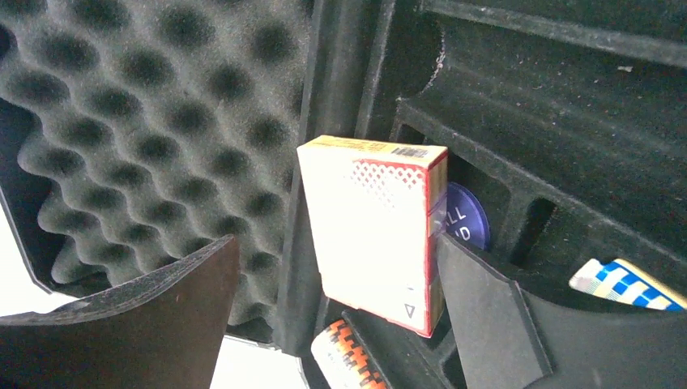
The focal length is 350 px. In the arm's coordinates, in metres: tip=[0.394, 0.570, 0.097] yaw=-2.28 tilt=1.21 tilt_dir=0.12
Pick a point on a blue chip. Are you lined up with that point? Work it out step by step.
Blue chip: pixel (463, 218)
Going straight down, the gripper lands at: (372, 237)
Gap right in the image ~ 0.014 m
Gap up in the image ~ 0.007 m
Image right, in the arm's axes = (cos(yaw), sin(yaw)) = (cos(-2.28), sin(-2.28)) = (-0.651, -0.759)
Image up, in the arm's axes = (-sin(yaw), cos(yaw)) = (0.759, -0.651)
Move = gap right * image right + gap up * image up = 0.014 * (-0.651, -0.759) + 0.007 * (0.759, -0.651) = (-0.004, -0.015) m
New position = tip + move = (0.394, 0.570) + (-0.004, -0.015) = (0.390, 0.555) m
Distance to move = sqrt((-0.004)**2 + (-0.015)**2) = 0.016 m
Lined up (within 0.02 m)? 0.016 < 0.02, so yes
